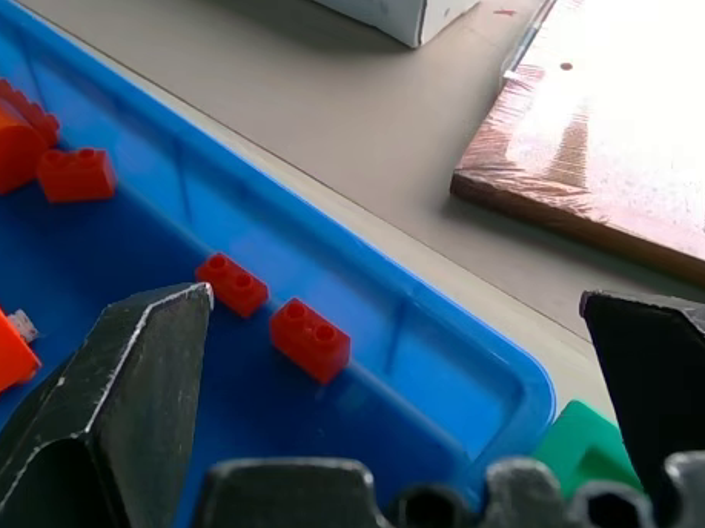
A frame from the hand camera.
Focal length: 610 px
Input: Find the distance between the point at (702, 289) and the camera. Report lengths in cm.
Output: 28
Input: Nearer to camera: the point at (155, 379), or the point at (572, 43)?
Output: point at (155, 379)
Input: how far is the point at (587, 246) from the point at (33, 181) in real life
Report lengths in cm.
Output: 27
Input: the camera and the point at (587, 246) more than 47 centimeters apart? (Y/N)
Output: N
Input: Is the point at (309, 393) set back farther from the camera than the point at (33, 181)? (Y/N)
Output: N
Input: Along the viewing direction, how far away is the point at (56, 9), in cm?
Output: 41
